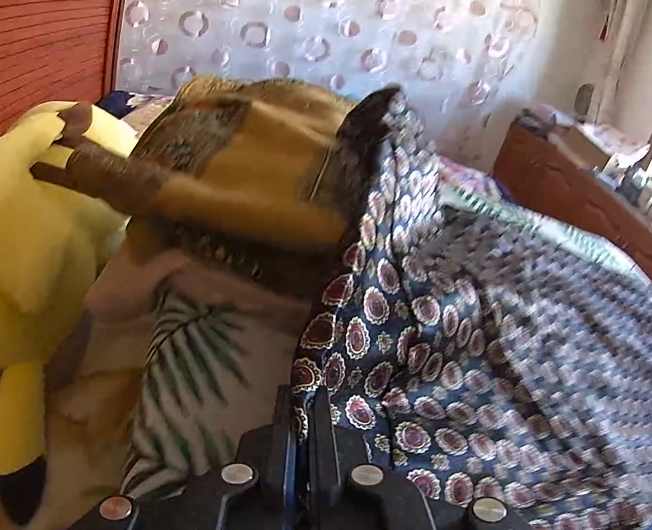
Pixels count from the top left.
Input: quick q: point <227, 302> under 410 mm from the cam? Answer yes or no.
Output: yes
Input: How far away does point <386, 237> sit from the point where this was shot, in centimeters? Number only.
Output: 19.2
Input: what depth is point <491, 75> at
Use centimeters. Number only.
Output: 188.1
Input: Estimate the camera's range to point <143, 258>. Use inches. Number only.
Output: 7.4
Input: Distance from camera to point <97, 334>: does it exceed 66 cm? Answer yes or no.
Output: no
